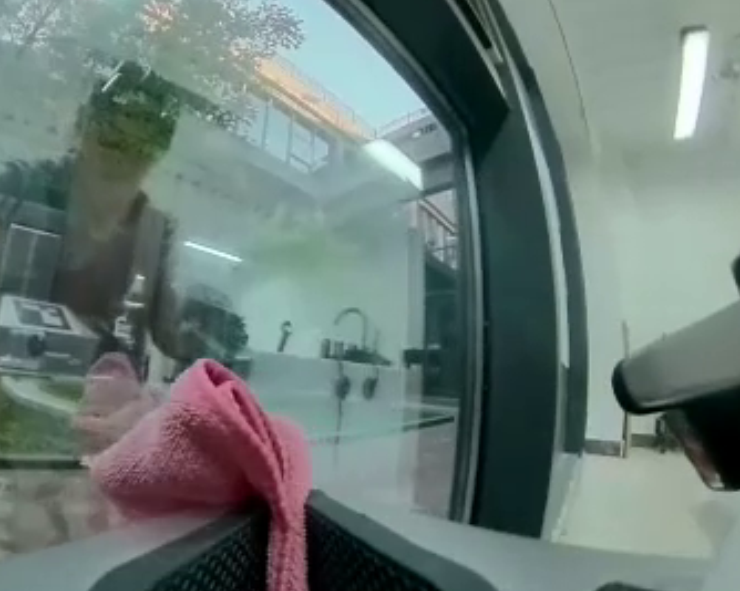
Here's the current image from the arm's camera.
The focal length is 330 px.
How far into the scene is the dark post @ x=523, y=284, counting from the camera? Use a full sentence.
The dark post @ x=523, y=284 is at a depth of 448 mm.
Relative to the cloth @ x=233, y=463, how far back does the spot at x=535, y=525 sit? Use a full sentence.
Taking the cloth @ x=233, y=463 as the reference, the spot at x=535, y=525 is farther away by 275 mm.
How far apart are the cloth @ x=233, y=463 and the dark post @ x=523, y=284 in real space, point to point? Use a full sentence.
From the cloth @ x=233, y=463 to the dark post @ x=523, y=284 it is 441 mm.
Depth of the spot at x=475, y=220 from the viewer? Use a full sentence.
The camera depth at the spot at x=475, y=220 is 507 mm.
